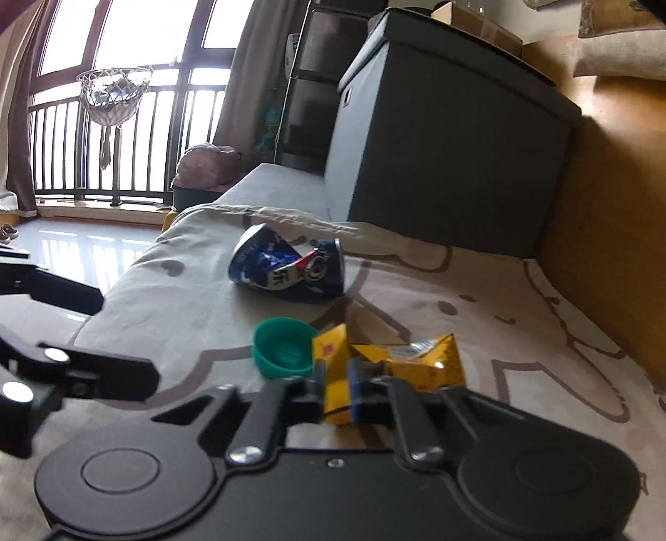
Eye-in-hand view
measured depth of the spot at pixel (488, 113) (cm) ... 35.7
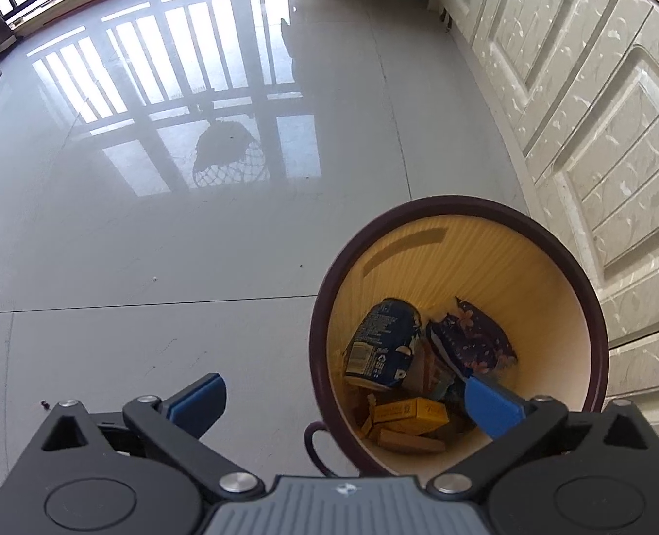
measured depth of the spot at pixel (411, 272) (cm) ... 37.4
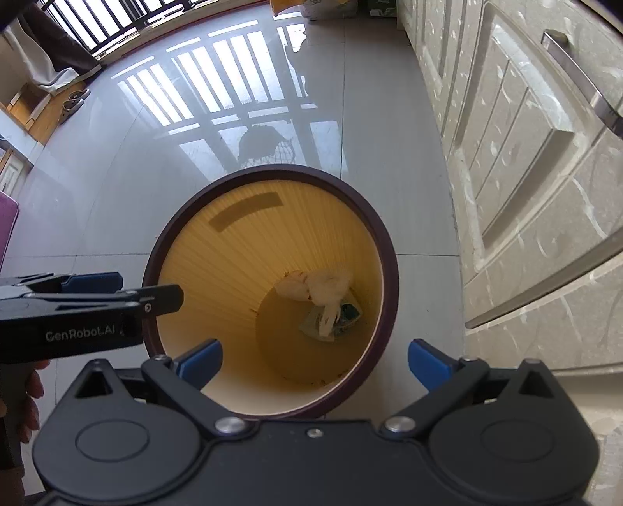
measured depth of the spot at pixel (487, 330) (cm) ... 28.0
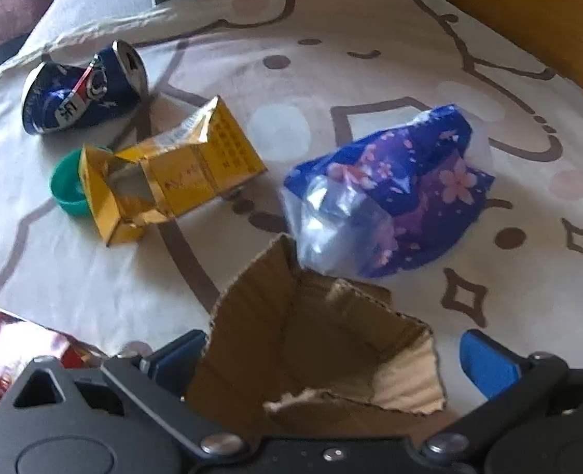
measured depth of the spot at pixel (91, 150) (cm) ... 18.9
